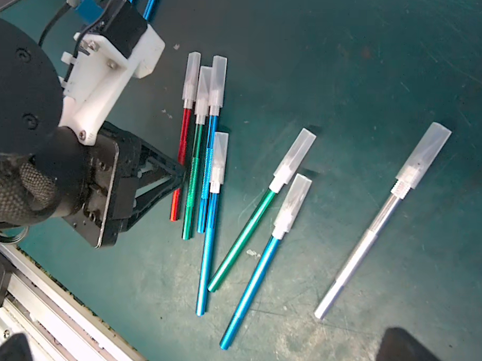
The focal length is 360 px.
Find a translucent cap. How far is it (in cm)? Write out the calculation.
Location: (220, 142)
Opposite edges: (215, 192), (221, 132)
Span in the image = sqrt((221 - 215)^2 + (192 - 132)^2) = 60 px
Actual span ≈ 4.7 cm
Distance from the camera = focal length * actual span / span in the image = 360 * 4.7 / 60 = 28.2 cm
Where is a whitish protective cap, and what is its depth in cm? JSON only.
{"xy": [298, 151], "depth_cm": 26.7}
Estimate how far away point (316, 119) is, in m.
0.269
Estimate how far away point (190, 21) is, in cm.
33.6
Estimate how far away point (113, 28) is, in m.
0.219
